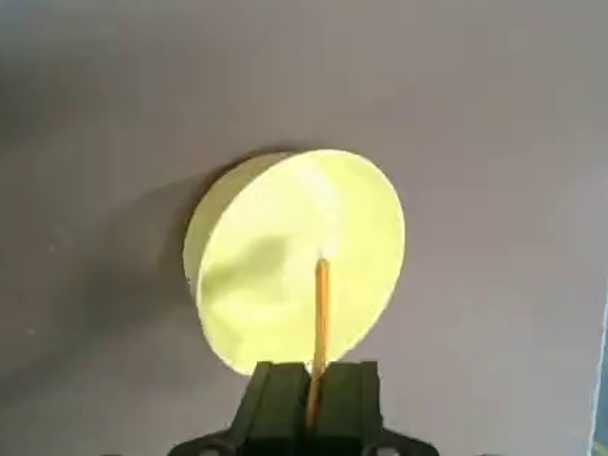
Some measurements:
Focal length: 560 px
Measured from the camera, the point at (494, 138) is 38.5 cm away.
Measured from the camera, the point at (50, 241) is 24.5 cm away.
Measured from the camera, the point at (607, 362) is 245.9 cm away.
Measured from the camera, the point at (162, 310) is 28.5 cm away.
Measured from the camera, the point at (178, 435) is 31.4 cm away.
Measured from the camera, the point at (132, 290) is 27.2 cm away.
